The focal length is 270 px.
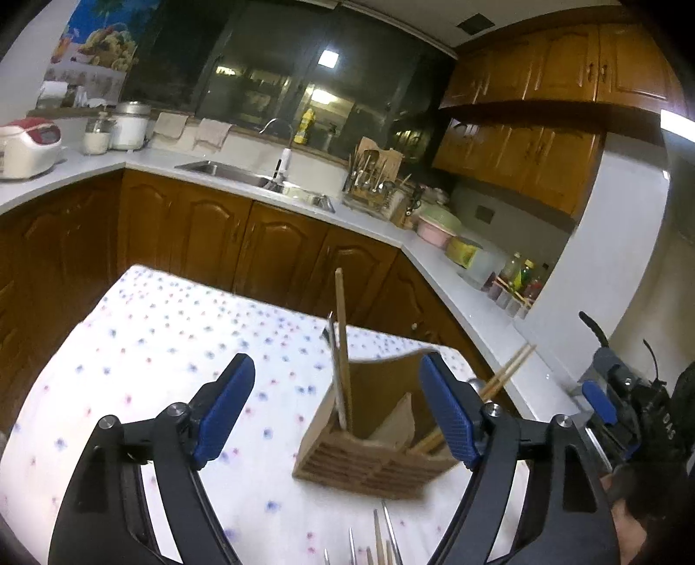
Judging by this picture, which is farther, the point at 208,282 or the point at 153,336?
the point at 208,282

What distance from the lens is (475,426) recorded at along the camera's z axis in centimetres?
6.7

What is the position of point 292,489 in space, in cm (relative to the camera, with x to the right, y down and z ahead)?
(-4.6, 22.1, 22.8)

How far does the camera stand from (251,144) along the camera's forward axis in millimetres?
1413

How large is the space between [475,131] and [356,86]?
33.00 inches

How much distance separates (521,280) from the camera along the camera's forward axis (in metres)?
1.00

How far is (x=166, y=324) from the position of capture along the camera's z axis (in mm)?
355

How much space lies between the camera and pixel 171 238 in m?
1.10

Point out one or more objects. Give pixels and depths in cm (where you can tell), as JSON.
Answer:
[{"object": "wooden utensil holder", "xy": [369, 452], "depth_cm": 20.1}, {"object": "sink", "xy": [243, 174], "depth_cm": 138.3}, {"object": "white kitchen counter", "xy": [456, 278]}, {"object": "upright wooden chopstick", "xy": [343, 348]}, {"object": "dotted white cloth", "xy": [152, 348], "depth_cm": 30.7}]

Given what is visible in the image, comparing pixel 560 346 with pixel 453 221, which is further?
pixel 453 221

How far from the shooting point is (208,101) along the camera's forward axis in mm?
1357

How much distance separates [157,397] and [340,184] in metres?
1.55

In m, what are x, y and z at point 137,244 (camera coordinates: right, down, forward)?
(-1.007, -0.210, 1.086)

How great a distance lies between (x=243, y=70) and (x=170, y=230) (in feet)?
4.00

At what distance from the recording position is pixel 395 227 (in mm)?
1535

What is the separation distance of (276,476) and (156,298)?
0.34 meters

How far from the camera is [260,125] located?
149.4 centimetres

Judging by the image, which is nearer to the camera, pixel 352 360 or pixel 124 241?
pixel 352 360
